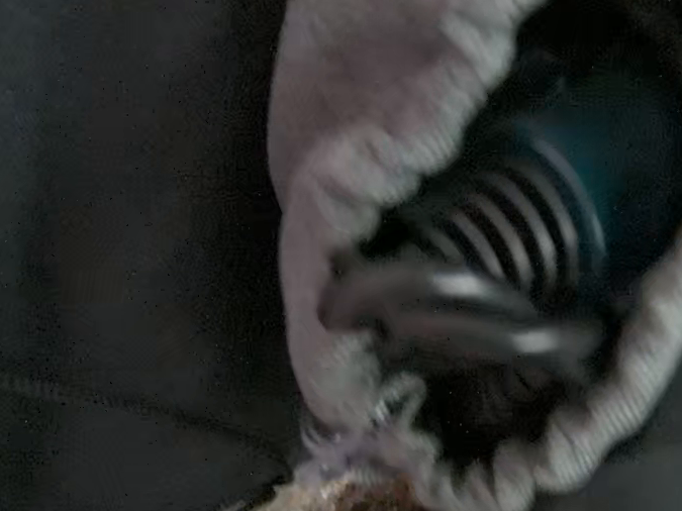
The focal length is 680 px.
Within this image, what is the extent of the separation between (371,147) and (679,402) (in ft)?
0.409

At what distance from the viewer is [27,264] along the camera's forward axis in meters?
0.168

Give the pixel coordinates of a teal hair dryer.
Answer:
(601,164)

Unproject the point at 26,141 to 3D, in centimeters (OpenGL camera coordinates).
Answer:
(-6.4, 2.1, -16.9)

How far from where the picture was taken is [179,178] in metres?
0.167

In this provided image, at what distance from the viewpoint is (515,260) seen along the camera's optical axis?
9.4 cm

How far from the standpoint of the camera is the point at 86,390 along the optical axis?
17.0 centimetres

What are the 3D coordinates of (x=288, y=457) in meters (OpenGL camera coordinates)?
(-0.013, -0.050, -0.180)

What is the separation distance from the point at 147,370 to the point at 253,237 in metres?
0.038

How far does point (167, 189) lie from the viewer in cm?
16.8

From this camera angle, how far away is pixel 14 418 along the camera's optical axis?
0.546ft

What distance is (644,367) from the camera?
0.090m

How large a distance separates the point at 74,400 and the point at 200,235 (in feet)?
0.145

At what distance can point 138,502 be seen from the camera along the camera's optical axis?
0.178m
